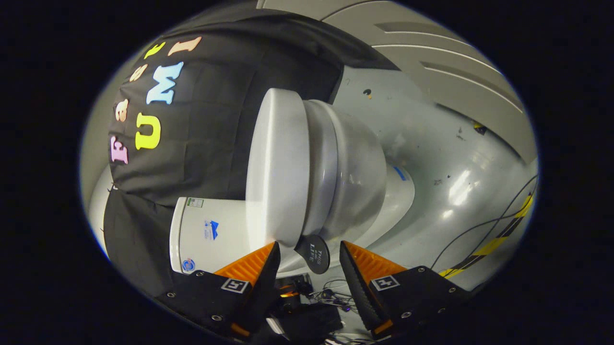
Looking through the camera, the grey floor at [431, 158] is about 39.9 centimetres away.
The black cloth wall at [206, 124] is more remote from the camera than the tank at [206, 235] by 41.2 centimetres.
In this image, the depth of pixel [409, 157] is roughly 47.3 centimetres.
The depth gap between pixel [248, 273] and the farther pixel [441, 174] is 28.4 centimetres.
Pixel [192, 197] is at a depth of 98.6 centimetres.
The camera is separated from pixel [396, 250] by 43.6 centimetres.
